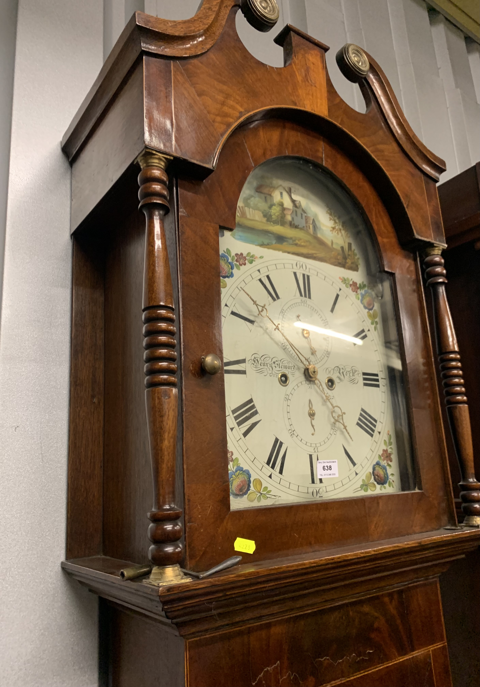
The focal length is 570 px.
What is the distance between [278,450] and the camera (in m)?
0.88

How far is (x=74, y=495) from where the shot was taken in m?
0.96

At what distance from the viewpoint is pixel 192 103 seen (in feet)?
2.69

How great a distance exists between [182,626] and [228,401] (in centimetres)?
30

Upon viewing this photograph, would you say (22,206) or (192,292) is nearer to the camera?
(192,292)

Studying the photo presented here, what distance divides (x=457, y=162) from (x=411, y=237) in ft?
3.68

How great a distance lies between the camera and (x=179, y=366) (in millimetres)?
755

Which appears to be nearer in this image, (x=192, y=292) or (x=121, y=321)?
(x=192, y=292)

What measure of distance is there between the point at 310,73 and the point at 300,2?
845 millimetres

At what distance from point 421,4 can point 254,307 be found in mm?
1836

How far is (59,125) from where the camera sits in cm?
110

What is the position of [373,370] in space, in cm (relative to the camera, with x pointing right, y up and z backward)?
(25, -5, -105)

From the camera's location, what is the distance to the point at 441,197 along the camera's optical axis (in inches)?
53.9

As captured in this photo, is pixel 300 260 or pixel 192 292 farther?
pixel 300 260

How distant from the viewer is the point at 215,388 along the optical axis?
782 mm

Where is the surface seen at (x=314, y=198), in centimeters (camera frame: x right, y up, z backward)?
(14, 27, -105)

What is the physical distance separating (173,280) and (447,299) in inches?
27.8

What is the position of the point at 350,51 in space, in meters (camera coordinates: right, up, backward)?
(0.21, 0.56, -1.09)

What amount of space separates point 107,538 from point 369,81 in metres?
0.98

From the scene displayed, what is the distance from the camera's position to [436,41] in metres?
2.16

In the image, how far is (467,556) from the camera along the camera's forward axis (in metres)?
1.16

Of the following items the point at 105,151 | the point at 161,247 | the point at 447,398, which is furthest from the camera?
the point at 447,398

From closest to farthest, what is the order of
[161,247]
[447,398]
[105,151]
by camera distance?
1. [161,247]
2. [105,151]
3. [447,398]
